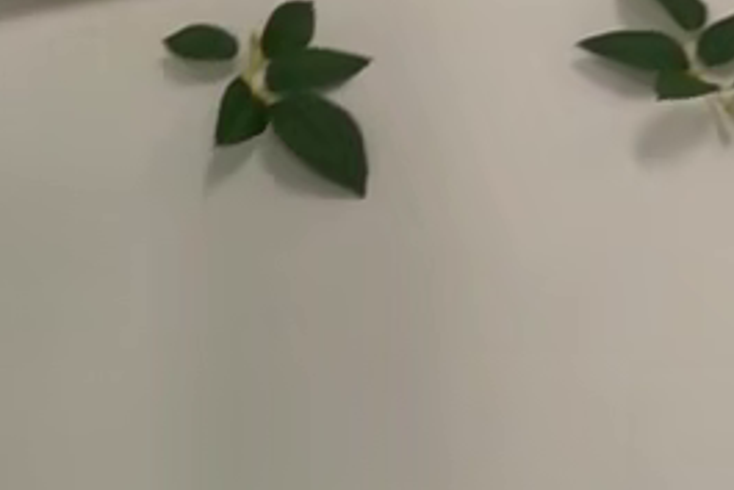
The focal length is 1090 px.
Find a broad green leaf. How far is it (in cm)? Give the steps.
Position in the image: (322, 134)
Endpoints: (306, 165), (348, 113)
Size in the image = √((348 − 306)² + (165 − 113)²) = 67 px
Physical size ≈ 3.7 cm
Distance = focal length × physical size / size in the image = 1090 × 3.7 / 67 = 60.2 cm
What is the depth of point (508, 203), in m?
0.538
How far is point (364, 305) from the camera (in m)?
0.510
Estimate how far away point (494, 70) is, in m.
0.598
